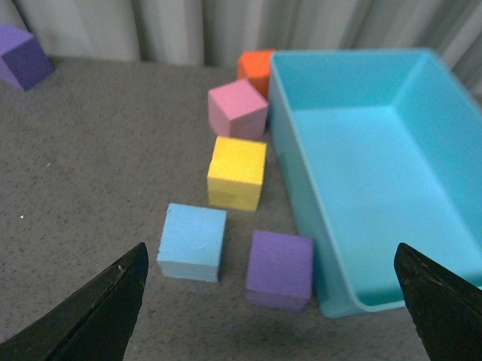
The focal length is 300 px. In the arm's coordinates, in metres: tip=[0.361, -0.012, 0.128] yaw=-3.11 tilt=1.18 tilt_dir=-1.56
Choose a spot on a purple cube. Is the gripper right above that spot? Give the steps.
Purple cube: pixel (280, 268)
Spot straight below the gripper: (235, 354)
Error right in the picture ≈ 0.037 m
Error up in the picture ≈ 0.062 m
Picture right, in the arm's axes = (cos(yaw), sin(yaw)) = (cos(-3.11), sin(-3.11)) = (-1.000, -0.032)
Picture up, in the arm's axes = (-sin(yaw), cos(yaw)) = (0.032, -1.000)
Move = error right × picture right + error up × picture up = 0.037 × (-1.000, -0.032) + 0.062 × (0.032, -1.000) = (-0.035, -0.063) m
New position = tip + move = (0.361, -0.012) + (-0.035, -0.063) = (0.326, -0.075) m
Distance to move = √((-0.035)² + (-0.063)²) = 0.072 m
Lined up (within 0.02 m)? 0.072 ≥ 0.02, so no
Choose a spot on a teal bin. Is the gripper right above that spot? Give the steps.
Teal bin: pixel (377, 129)
Spot straight below the gripper: (235, 354)
Error right in the picture ≈ 0.213 m
Error up in the picture ≈ 0.308 m
Picture right, in the arm's axes = (cos(yaw), sin(yaw)) = (cos(-3.11), sin(-3.11)) = (-1.000, -0.032)
Picture up, in the arm's axes = (-sin(yaw), cos(yaw)) = (0.032, -1.000)
Move = error right × picture right + error up × picture up = 0.213 × (-1.000, -0.032) + 0.308 × (0.032, -1.000) = (-0.203, -0.315) m
New position = tip + move = (0.361, -0.012) + (-0.203, -0.315) = (0.158, -0.327) m
Distance to move = √((-0.203)² + (-0.315)²) = 0.375 m
Lined up (within 0.02 m)? 0.375 ≥ 0.02, so no
